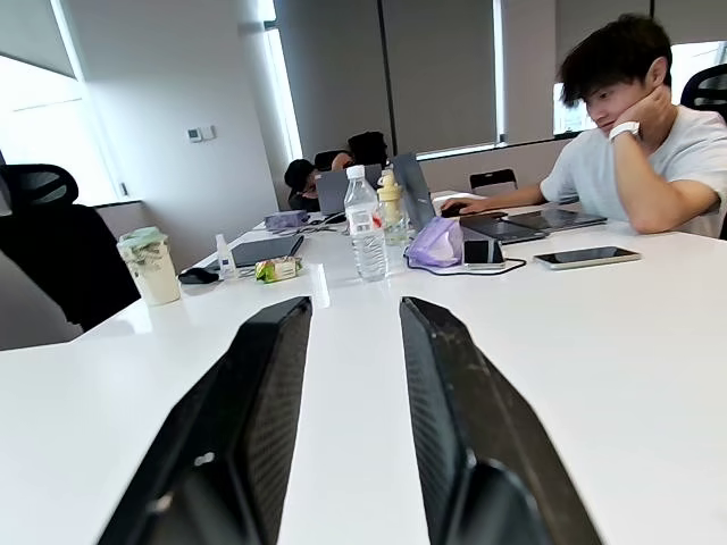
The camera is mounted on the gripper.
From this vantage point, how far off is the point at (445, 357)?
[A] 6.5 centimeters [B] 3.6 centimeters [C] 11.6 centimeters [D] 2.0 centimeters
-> A
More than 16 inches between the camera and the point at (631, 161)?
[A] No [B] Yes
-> B
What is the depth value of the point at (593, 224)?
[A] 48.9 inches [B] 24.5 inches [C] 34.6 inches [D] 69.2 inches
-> C
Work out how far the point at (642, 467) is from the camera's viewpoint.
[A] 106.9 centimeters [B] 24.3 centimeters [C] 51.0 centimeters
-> B
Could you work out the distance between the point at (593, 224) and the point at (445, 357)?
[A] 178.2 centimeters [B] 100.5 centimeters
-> B
